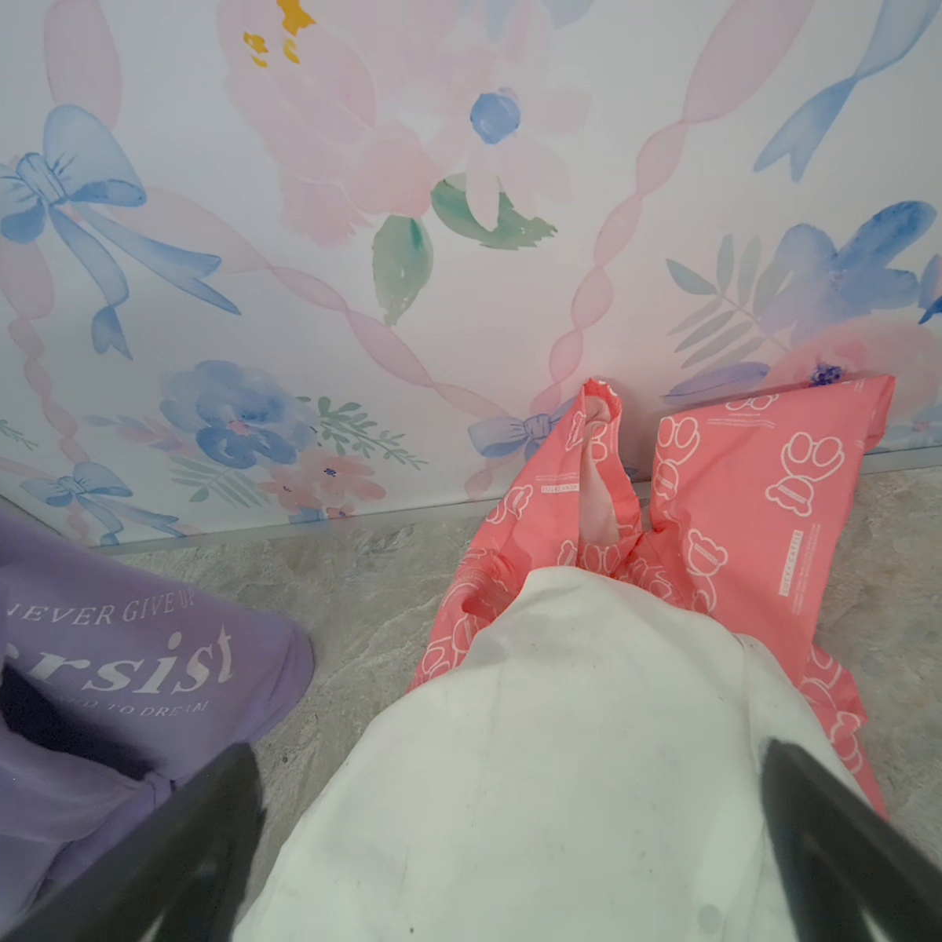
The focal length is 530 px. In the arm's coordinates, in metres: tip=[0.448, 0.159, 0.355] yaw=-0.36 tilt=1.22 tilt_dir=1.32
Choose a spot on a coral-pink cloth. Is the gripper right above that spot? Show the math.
Coral-pink cloth: at (759, 462)
Where the gripper would land: (624, 896)
Error right in the image ≈ 0.132 m
Error up in the image ≈ 0.241 m
Image right, in the arm's axes = (cos(yaw), sin(yaw)) = (cos(-0.36), sin(-0.36)) = (0.936, -0.352)
Image up, in the arm's axes = (-sin(yaw), cos(yaw)) = (0.352, 0.936)
Move = error right × image right + error up × image up = 0.132 × (0.936, -0.352) + 0.241 × (0.352, 0.936) = (0.208, 0.179) m
Goal = tip + move = (0.448, 0.159) + (0.208, 0.179) = (0.656, 0.338) m
Length of the move = √(0.208² + 0.179²) = 0.274 m
Lined up (within 0.02 m)? 0.274 ≥ 0.02, so no
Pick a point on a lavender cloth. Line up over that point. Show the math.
Lavender cloth: at (168, 672)
Where the gripper would land: (624, 896)
Error right in the image ≈ -0.317 m
Error up in the image ≈ 0.134 m
Image right, in the arm's axes = (cos(yaw), sin(yaw)) = (cos(-0.36), sin(-0.36)) = (0.936, -0.352)
Image up, in the arm's axes = (-sin(yaw), cos(yaw)) = (0.352, 0.936)
Move = error right × image right + error up × image up = -0.317 × (0.936, -0.352) + 0.134 × (0.352, 0.936) = (-0.250, 0.237) m
Goal = tip + move = (0.448, 0.159) + (-0.250, 0.237) = (0.198, 0.396) m
Length of the move = √((-0.250)² + 0.237²) = 0.344 m
Lined up already (within 0.02 m)? 0.344 ≥ 0.02, so no
